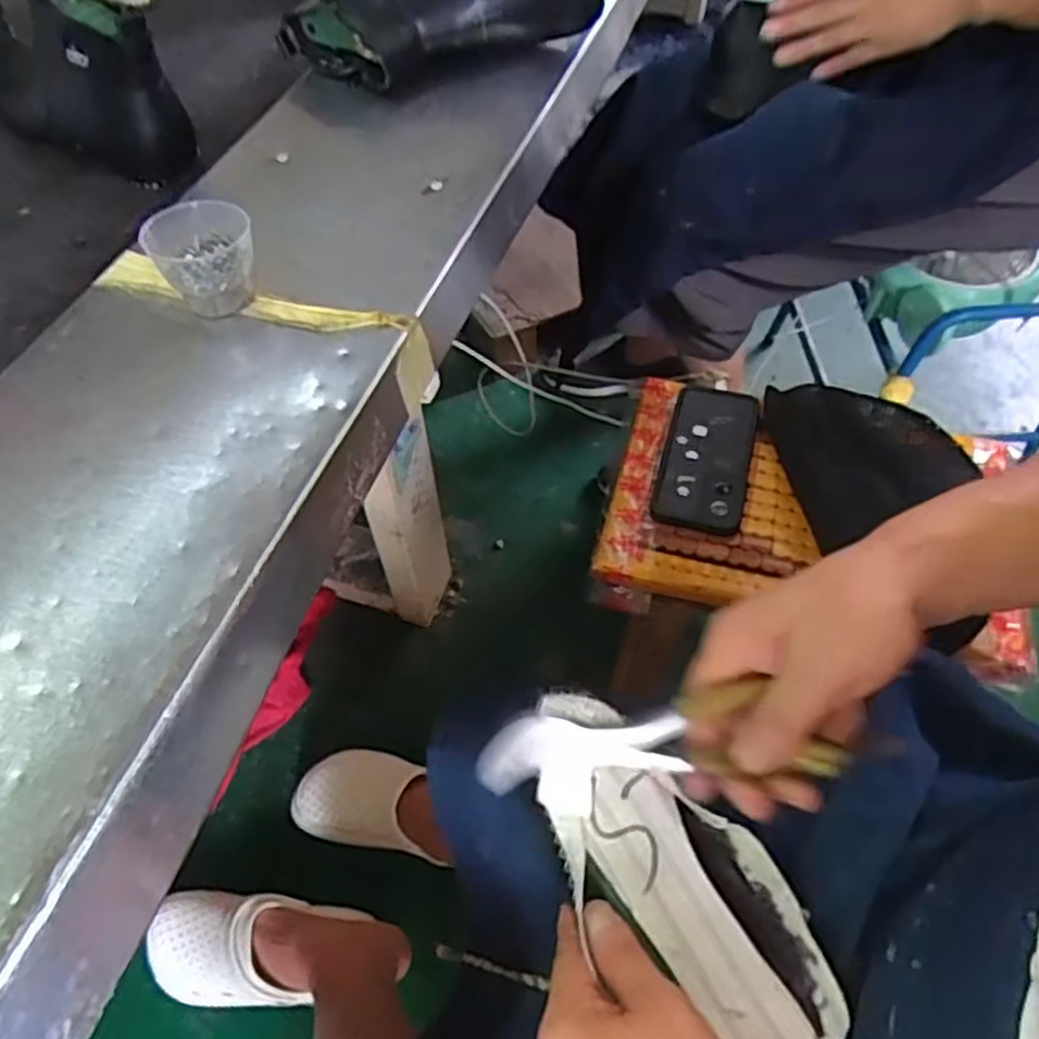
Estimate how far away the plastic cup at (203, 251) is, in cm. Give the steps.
Opposite edges: (207, 199), (208, 318)
Physical size parallel to the image plane ≈ 7.7 cm
Size in the image = √((208 - 207)² + (318 - 199)²) = 119 px
Focal length ≈ 770 px
Depth = focal length · physical size / size in the image = 770 · 7.7 / 119 = 49.8 cm
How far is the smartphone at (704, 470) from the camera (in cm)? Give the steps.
Opposite edges: (720, 390), (692, 530)
Physical size parallel to the image plane ≈ 13.5 cm
Size in the image = √((720 - 692)² + (530 - 390)²) = 143 px
Depth = focal length · physical size / size in the image = 770 · 13.5 / 143 = 72.7 cm
